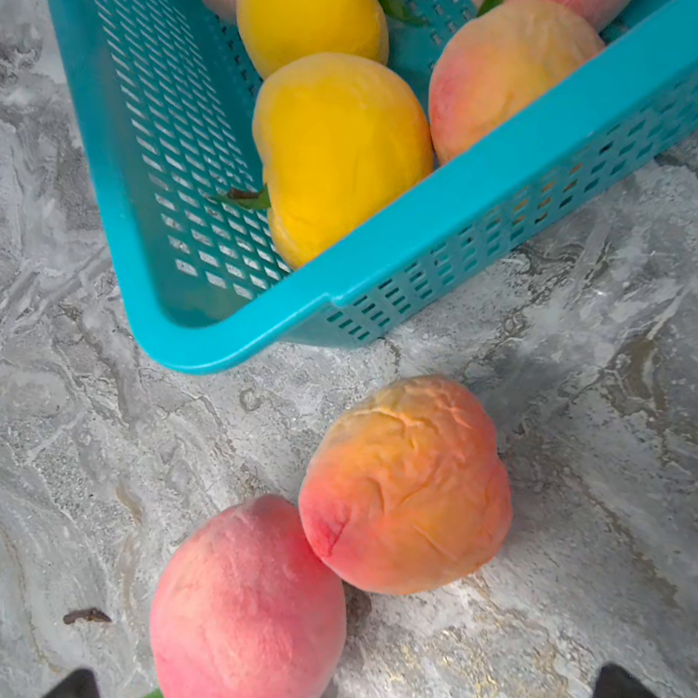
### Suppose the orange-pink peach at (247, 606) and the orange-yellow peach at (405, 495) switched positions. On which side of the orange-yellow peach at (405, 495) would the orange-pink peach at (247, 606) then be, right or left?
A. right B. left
A. right

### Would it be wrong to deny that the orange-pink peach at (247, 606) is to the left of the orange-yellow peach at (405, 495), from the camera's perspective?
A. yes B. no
A. yes

